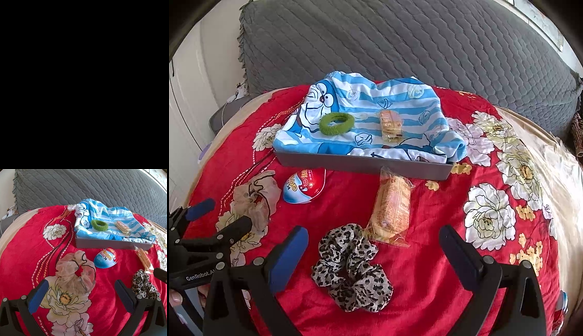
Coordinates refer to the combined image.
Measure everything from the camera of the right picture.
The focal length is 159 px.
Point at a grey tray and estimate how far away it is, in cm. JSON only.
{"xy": [361, 165], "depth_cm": 23.7}
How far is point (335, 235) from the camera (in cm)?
16.1
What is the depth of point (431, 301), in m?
0.131
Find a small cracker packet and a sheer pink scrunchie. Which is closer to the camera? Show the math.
Small cracker packet: at (390, 126), depth ≈ 27.1 cm
Sheer pink scrunchie: at (252, 196), depth ≈ 19.1 cm
Depths: 19.1 < 27.1
Closer: sheer pink scrunchie
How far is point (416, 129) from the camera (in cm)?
30.3
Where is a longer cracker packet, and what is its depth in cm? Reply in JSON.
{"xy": [391, 209], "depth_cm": 17.0}
